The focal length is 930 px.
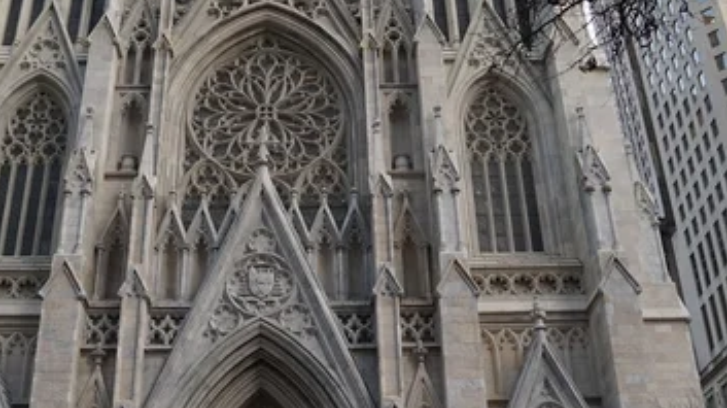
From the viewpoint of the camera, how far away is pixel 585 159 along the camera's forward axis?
22.7 m

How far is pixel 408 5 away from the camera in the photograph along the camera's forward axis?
2728 cm

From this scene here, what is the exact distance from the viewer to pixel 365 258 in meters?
22.6

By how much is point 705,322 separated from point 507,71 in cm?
3450

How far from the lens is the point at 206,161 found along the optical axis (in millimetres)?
24724

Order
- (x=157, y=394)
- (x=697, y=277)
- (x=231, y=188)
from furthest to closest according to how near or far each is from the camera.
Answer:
(x=697, y=277)
(x=231, y=188)
(x=157, y=394)

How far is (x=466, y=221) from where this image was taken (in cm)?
2325

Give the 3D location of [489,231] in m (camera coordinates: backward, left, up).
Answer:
(-23.63, -3.17, -0.71)

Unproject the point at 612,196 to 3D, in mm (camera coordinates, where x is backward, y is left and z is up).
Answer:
(-22748, -6030, 169)

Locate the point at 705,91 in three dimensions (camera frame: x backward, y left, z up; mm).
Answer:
(-54910, -19840, 6508)

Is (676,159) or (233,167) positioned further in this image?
(676,159)

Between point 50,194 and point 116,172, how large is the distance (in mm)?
1995

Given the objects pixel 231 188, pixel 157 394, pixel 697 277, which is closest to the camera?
pixel 157 394

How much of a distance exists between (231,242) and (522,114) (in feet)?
28.8

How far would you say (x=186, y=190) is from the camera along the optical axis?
79.5 feet

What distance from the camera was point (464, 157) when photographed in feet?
80.1

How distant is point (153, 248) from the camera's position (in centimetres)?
2232

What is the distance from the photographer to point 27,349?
2114cm

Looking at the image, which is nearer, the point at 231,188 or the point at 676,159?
the point at 231,188

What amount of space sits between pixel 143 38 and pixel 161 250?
687 cm

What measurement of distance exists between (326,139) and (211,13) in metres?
5.26

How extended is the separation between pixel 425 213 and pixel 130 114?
8.43 metres
